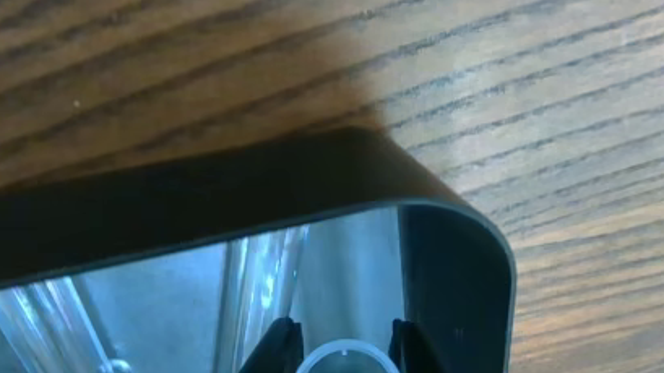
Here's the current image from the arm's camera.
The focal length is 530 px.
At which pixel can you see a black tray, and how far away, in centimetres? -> [155, 227], 8.3 cm
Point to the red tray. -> not in this picture
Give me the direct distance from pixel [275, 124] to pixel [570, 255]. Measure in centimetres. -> 9.6
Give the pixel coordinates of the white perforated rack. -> not in this picture
